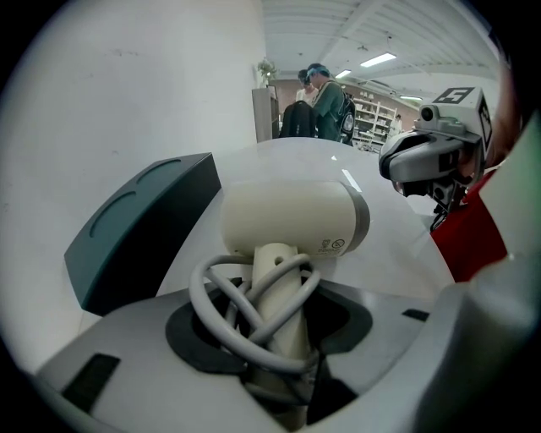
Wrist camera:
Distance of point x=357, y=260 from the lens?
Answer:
0.124 metres
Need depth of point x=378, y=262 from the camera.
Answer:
0.118 metres
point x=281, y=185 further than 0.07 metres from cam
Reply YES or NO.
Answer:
YES
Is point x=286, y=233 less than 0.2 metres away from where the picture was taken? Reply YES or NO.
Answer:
YES
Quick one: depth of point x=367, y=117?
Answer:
1.965 metres
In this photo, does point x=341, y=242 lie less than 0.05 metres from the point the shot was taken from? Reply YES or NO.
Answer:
NO
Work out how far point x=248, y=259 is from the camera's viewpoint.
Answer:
0.114 metres
